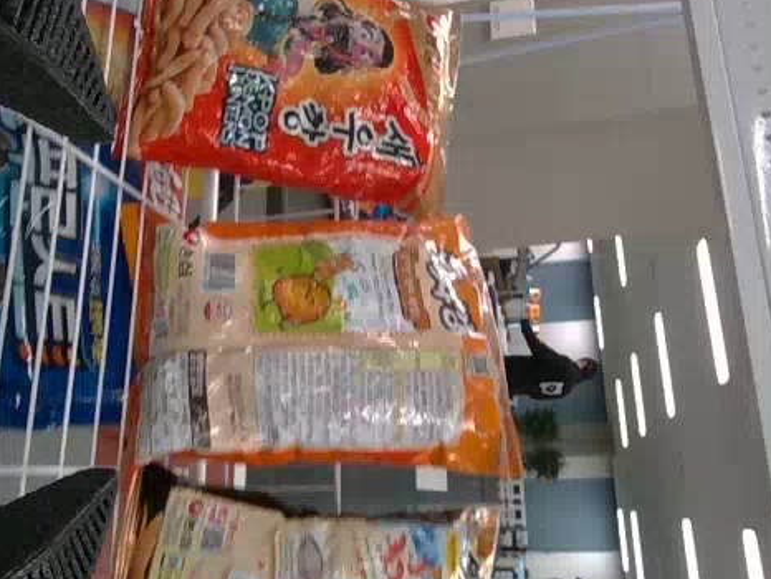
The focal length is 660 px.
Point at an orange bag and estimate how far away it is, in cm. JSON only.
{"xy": [280, 75], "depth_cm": 40.6}
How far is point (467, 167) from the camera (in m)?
1.812
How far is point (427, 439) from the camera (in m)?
0.356
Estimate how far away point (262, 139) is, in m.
0.401
